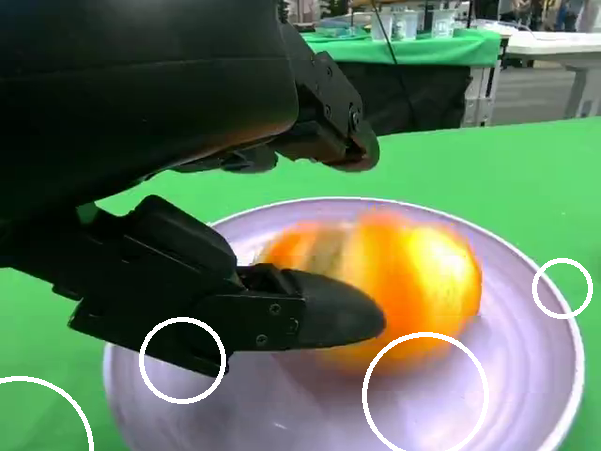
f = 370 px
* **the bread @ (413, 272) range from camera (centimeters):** 14.0
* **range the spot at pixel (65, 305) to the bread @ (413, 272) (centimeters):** 19.5
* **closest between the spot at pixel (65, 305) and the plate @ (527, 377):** plate @ (527, 377)
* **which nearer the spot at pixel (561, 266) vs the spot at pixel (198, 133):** spot at pixel (198, 133)
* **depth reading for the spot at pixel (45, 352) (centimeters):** 18.0
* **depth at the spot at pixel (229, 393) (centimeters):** 15.0
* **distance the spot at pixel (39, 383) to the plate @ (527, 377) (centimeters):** 20.6
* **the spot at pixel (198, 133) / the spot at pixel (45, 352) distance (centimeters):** 17.4
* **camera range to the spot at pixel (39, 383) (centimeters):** 16.4
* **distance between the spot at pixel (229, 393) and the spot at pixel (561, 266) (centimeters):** 19.5
